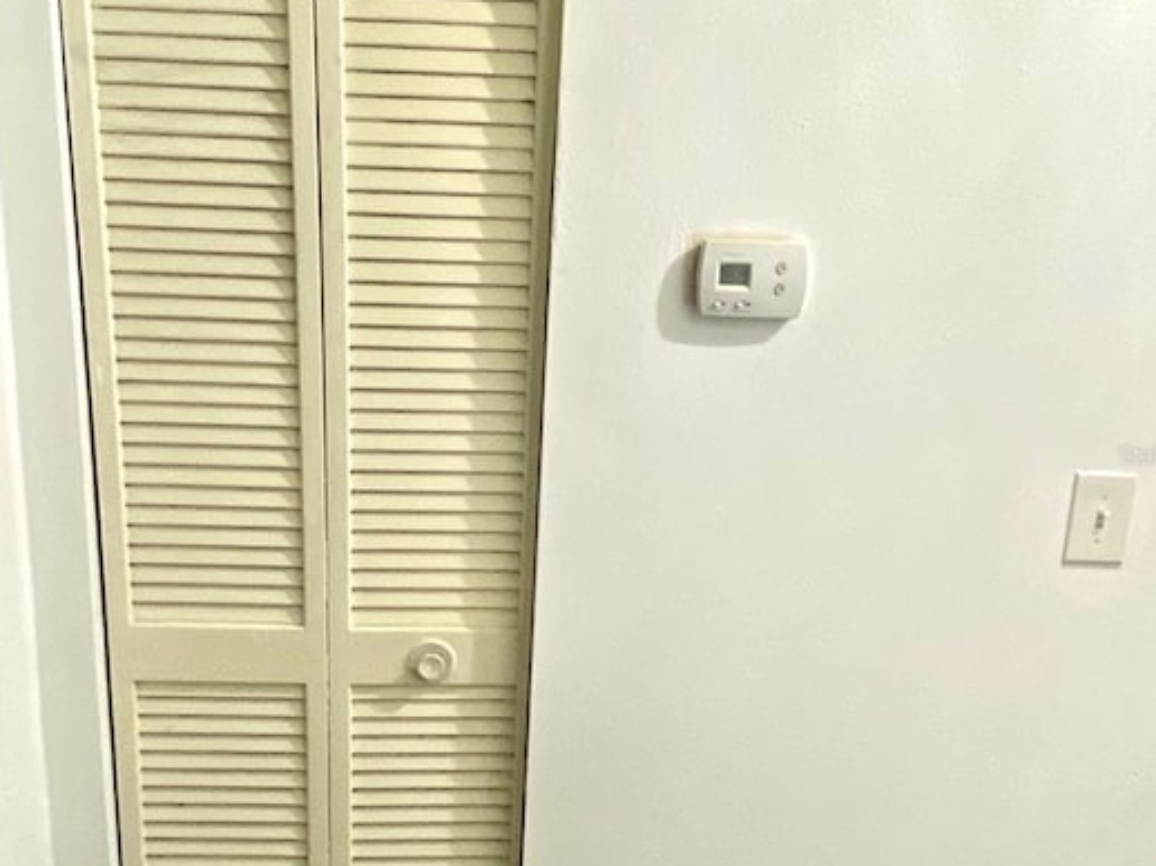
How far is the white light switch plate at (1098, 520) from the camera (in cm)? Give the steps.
Edge pixels: (1106, 472), (1091, 569)
True span ≈ 11.7 cm
Apparent span = √((1106 - 1091)² + (569 - 472)²) = 98 px
Focal length ≈ 1170 px
Depth = focal length × true span / apparent span = 1170 × 11.7 / 98 = 139.7 cm
